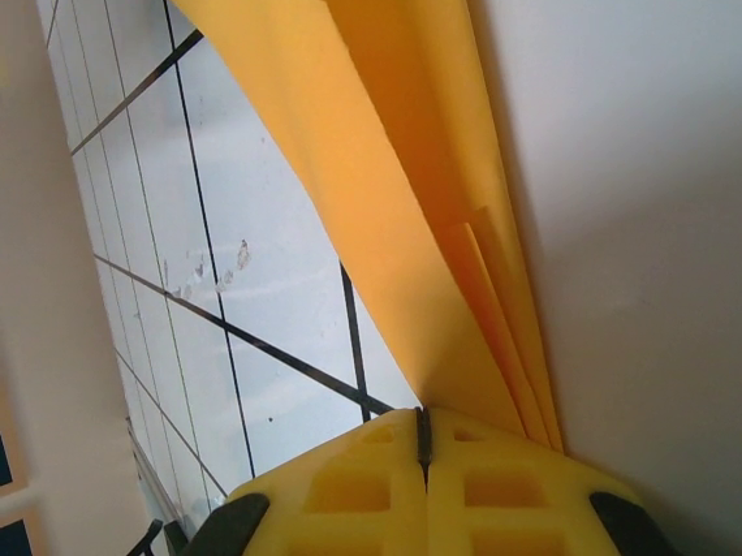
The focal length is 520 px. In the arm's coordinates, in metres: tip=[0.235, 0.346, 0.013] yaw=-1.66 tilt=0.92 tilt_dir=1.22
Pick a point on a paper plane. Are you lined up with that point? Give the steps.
Paper plane: at (379, 152)
Going straight down, the gripper lands at: (449, 428)
Gap right in the picture ≈ -0.003 m
Gap up in the picture ≈ 0.052 m
Picture right, in the arm's axes = (cos(yaw), sin(yaw)) = (cos(-1.66), sin(-1.66)) = (-0.089, -0.996)
Picture up, in the arm's axes = (-sin(yaw), cos(yaw)) = (0.996, -0.089)
Move = gap right × picture right + gap up × picture up = -0.003 × (-0.089, -0.996) + 0.052 × (0.996, -0.089) = (0.052, -0.002) m
New position = tip + move = (0.235, 0.346) + (0.052, -0.002) = (0.287, 0.344) m
Distance to move = √(0.052² + (-0.002)²) = 0.052 m
Lined up (within 0.02 m)? 0.052 ≥ 0.02, so no
